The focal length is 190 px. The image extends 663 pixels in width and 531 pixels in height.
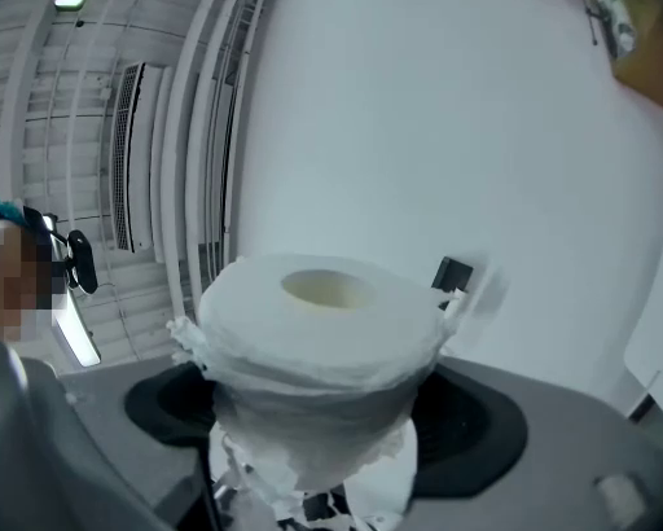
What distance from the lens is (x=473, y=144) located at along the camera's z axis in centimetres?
49.3

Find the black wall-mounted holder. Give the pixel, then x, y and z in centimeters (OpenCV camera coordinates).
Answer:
(453,273), at (41.4, 3.1, 61.2)

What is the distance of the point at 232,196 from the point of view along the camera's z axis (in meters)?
1.488

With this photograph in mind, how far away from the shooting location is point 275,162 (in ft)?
3.531

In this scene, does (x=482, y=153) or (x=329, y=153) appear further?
(x=329, y=153)

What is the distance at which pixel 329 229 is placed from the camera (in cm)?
91.8

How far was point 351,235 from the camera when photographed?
33.48 inches

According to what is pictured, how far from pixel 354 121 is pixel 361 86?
168 mm

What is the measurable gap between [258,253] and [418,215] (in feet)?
3.630

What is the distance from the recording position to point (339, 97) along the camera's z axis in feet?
2.401

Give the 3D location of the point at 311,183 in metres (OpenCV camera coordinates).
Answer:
(-0.098, -0.417, 0.936)

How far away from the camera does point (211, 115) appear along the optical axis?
3.554ft

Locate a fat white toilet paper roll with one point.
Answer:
[321, 327]

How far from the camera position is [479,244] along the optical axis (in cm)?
55.5

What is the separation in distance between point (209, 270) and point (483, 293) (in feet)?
6.242

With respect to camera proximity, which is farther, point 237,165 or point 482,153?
point 237,165

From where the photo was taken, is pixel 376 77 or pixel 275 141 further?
pixel 275 141

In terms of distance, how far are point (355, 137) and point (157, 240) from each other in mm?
1509

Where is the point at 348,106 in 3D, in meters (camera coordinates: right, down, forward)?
(0.089, -0.699, 0.717)
